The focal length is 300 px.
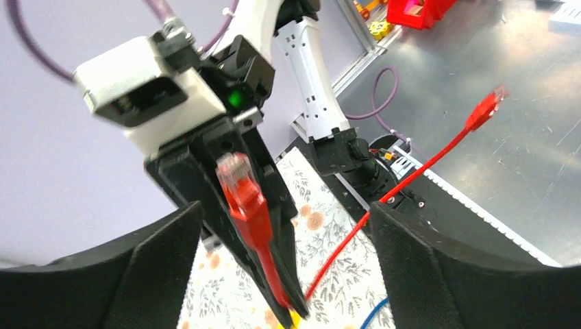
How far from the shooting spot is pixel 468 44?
0.593m

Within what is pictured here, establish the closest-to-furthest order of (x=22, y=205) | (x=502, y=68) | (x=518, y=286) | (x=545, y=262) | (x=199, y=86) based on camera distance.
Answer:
(x=518, y=286) < (x=199, y=86) < (x=545, y=262) < (x=502, y=68) < (x=22, y=205)

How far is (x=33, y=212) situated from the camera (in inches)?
26.98

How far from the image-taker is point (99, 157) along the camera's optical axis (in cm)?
67.9

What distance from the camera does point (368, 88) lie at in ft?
2.342

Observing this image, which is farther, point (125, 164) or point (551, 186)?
point (125, 164)

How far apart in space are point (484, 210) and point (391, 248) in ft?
1.280

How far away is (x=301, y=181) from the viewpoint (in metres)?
0.699

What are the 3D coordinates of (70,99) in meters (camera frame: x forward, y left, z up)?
(0.595, 0.453, 0.140)

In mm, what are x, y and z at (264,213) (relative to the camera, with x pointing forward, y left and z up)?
(127, 12, -20)

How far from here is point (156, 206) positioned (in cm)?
80.4

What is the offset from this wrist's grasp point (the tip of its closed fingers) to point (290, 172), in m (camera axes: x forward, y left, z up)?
(0.590, 0.002, 0.007)

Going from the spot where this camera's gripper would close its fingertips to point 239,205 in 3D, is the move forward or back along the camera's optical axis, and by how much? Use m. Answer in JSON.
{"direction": "back", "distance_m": 0.030}

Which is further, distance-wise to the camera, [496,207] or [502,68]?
[502,68]

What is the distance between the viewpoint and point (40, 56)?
1.767ft

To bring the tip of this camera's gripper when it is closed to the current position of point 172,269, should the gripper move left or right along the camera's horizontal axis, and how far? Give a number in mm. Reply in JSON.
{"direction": "left", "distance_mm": 43}

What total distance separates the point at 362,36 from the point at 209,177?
2.299 feet

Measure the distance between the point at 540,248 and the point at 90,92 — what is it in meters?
0.488

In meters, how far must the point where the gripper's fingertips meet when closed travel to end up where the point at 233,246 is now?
0.051

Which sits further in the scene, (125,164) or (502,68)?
(125,164)

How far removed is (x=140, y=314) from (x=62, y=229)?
33.24 inches

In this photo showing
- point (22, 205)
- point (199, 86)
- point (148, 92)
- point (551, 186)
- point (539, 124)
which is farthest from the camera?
point (22, 205)

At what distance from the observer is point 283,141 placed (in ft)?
2.811

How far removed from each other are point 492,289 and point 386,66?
2.392 ft

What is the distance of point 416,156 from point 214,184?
459mm

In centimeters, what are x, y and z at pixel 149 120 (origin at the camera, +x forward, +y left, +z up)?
(17.1, 8.3, 2.8)

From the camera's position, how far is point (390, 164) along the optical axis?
568mm
